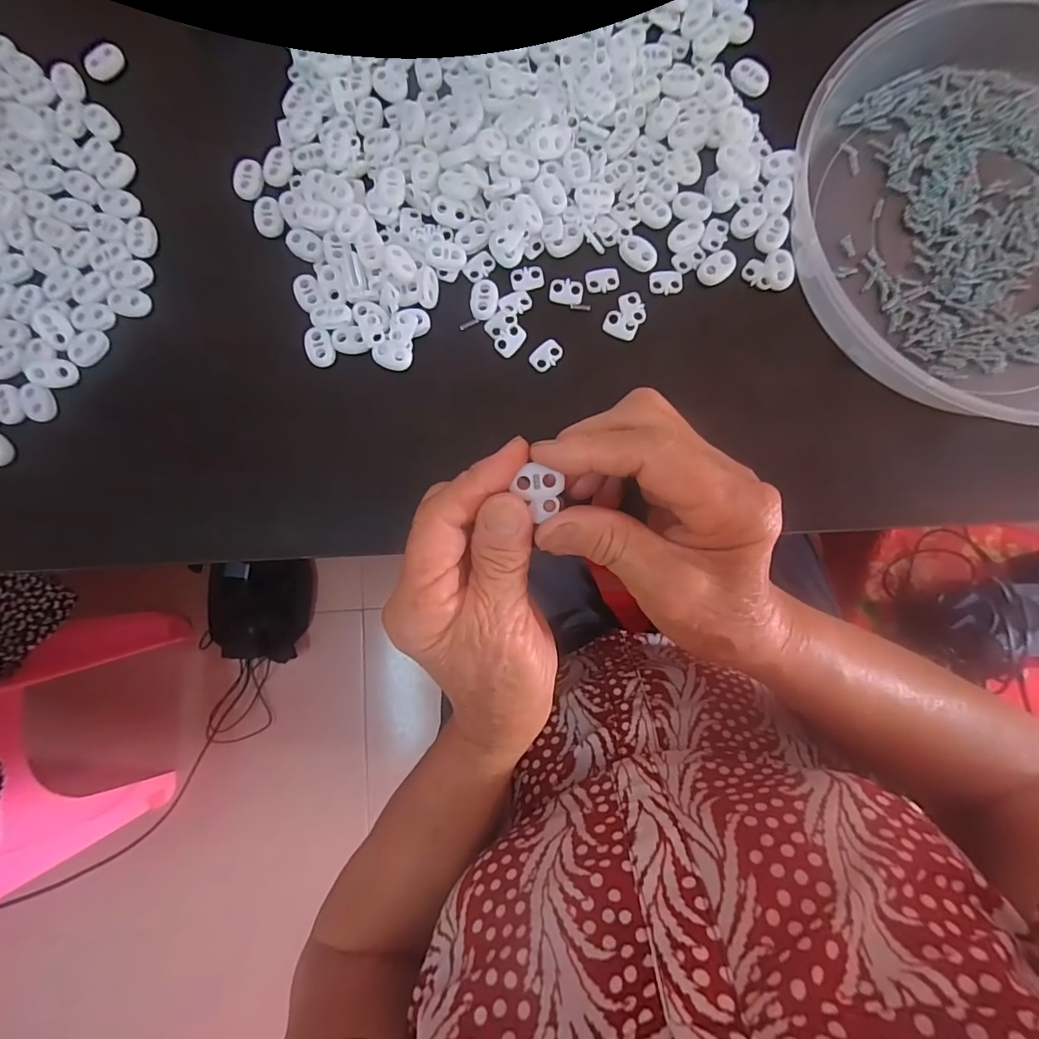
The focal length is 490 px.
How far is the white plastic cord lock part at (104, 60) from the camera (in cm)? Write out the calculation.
Edge pixels: (83, 62), (126, 62)
Physical size ≈ 2.5 cm
Size in the image = 126 − 83 = 43 px
Distance from the camera = focal length × physical size / size in the image = 490 × 2.5 / 43 = 28.5 cm
